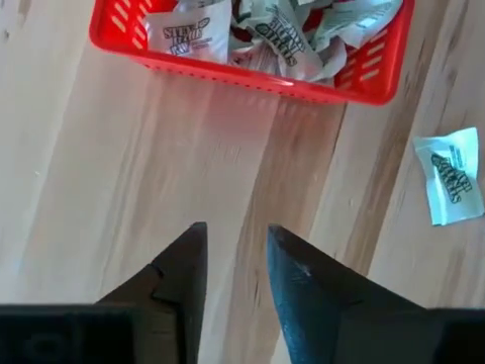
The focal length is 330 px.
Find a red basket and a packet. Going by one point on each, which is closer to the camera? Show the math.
Red basket: at (367, 79), depth ≈ 17.6 cm
Packet: at (448, 153), depth ≈ 21.0 cm
Comparison: 17.6 < 21.0
Answer: red basket
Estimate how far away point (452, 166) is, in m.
0.212
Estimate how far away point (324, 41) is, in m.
0.196
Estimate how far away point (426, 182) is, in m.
0.215
